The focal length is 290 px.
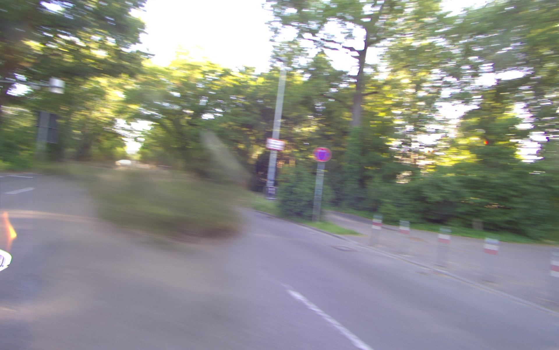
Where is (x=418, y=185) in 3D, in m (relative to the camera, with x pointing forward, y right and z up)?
(15.46, 7.39, -0.14)

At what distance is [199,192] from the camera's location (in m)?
13.2

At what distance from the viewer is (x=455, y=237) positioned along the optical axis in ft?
45.3

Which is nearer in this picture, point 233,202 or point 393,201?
point 393,201

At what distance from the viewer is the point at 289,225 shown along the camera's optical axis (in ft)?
40.0

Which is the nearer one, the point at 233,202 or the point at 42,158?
the point at 233,202

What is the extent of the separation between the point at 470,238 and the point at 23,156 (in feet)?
107

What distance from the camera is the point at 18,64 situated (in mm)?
23091

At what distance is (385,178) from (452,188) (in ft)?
21.9

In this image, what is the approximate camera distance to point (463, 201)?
15.4m

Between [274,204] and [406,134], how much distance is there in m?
11.2

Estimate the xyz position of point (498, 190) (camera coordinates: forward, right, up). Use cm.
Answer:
(1459, 1104, -35)

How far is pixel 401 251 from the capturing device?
28.1ft

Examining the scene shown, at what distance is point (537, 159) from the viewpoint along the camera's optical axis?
1501 centimetres

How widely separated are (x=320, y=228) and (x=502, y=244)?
8657 mm

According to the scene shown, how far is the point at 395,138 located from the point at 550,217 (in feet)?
28.6

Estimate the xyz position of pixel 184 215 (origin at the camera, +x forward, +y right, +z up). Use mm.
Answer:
(10626, -3569, -1141)

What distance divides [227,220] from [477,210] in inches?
521

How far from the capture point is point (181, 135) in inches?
1505

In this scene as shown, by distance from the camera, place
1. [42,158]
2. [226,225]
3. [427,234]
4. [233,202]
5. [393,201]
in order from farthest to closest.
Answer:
[42,158] > [233,202] > [393,201] > [427,234] > [226,225]

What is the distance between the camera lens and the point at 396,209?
16.3m

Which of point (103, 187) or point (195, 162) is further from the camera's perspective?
point (195, 162)

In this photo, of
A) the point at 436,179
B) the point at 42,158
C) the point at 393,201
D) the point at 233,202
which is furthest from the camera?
the point at 42,158
